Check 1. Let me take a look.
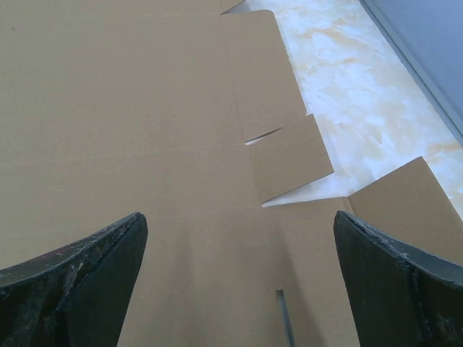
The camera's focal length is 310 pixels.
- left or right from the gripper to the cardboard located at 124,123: Left
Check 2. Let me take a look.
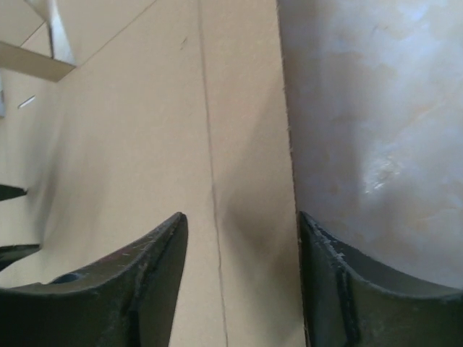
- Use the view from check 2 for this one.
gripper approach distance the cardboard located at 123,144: 95 mm
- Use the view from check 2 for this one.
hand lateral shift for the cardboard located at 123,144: Left by 94 mm
